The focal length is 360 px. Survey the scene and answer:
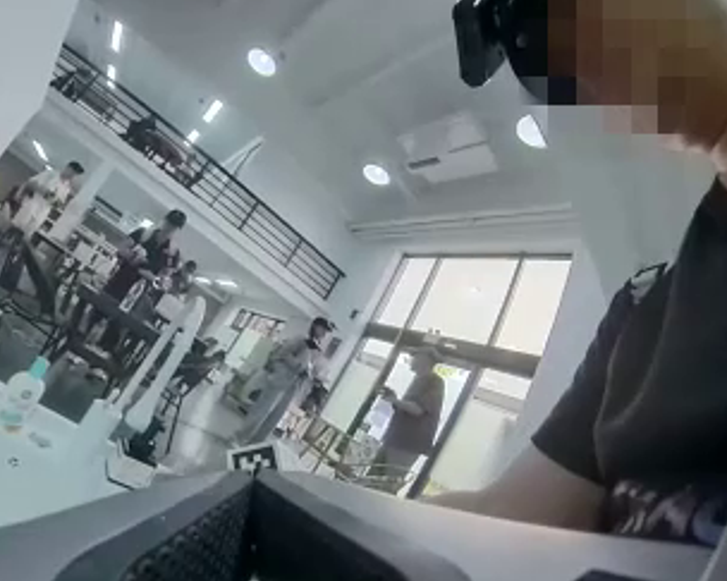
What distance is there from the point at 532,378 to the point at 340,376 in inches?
118.10

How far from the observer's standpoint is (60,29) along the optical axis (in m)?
1.897

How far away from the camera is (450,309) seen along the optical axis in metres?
5.530

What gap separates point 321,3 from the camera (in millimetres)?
3801

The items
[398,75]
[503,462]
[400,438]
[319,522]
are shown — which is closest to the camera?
[319,522]

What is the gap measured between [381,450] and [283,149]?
4.977 metres

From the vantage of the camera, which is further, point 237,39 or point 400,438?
point 237,39

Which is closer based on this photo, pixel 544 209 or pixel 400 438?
pixel 400 438

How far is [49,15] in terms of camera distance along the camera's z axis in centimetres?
156.2

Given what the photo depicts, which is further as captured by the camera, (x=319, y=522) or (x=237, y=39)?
(x=237, y=39)

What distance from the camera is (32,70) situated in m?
1.869

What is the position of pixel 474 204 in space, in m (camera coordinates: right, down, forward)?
(1.611, -1.207, 5.275)

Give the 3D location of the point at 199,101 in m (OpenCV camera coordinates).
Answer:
(-2.446, -3.082, 4.946)

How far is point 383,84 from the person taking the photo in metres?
4.536

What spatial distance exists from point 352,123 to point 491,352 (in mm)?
3756

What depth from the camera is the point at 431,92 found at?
4401mm

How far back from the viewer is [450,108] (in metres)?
4.497

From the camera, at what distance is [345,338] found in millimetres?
6237

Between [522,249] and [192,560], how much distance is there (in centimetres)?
552.6

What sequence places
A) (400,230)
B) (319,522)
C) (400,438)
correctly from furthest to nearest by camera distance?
(400,230) → (400,438) → (319,522)

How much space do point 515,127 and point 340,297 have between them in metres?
3.870

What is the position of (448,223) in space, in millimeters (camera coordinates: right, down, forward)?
(1322, -1017, 5726)

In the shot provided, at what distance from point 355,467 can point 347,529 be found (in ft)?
9.138
